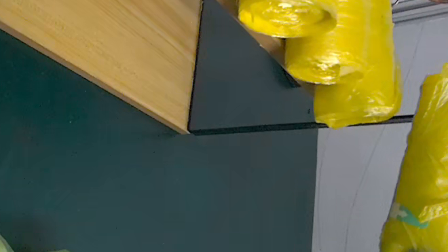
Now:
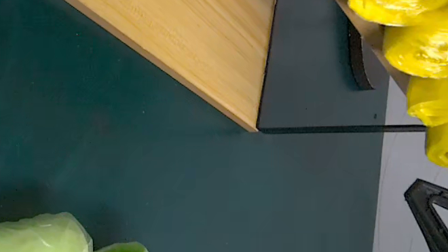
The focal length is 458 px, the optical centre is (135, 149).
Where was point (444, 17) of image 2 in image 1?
[322, 29]
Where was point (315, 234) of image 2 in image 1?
[253, 228]
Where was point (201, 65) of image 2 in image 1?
[127, 73]
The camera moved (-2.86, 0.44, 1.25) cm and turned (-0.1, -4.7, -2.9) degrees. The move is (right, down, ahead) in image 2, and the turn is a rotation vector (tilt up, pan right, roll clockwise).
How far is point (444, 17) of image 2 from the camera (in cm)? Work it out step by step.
Match in image 1: (322, 29)
Lens distortion: small, but non-square pixels can throw off triangulation
Depth by eye ≈ 21.4 cm
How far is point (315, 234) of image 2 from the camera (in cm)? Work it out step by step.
Match in image 1: (253, 228)
Lens distortion: small, but non-square pixels can throw off triangulation
Depth by eye ≈ 59.5 cm
